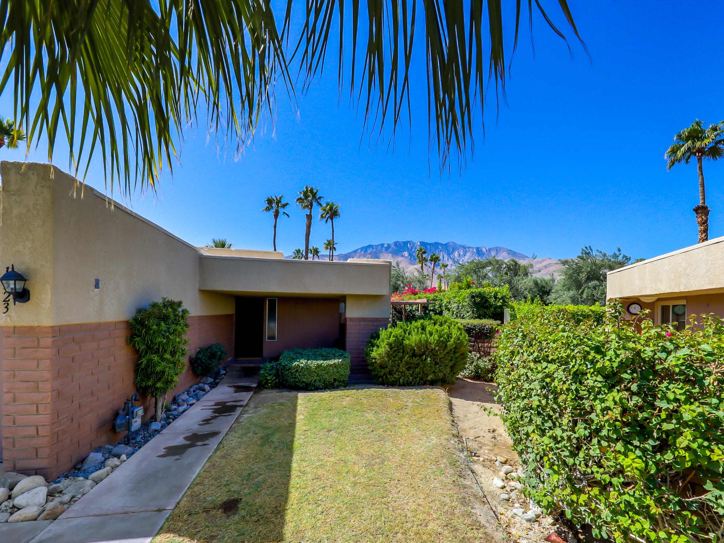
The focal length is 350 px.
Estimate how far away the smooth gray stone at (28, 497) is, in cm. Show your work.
Edges: (13, 499), (47, 495)
Real span ~ 34.8 cm
Apparent span = sqrt((47 - 13)**2 + (499 - 495)**2) = 34 px
Depth = focal length * real span / apparent span = 350 * 34.8 / 34 = 358.2 cm
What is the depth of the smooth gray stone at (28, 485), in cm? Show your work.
Edges: (10, 494), (45, 481)
Real span ~ 40.4 cm
Apparent span = sqrt((45 - 10)**2 + (494 - 481)**2) = 37 px
Depth = focal length * real span / apparent span = 350 * 40.4 / 37 = 382.2 cm
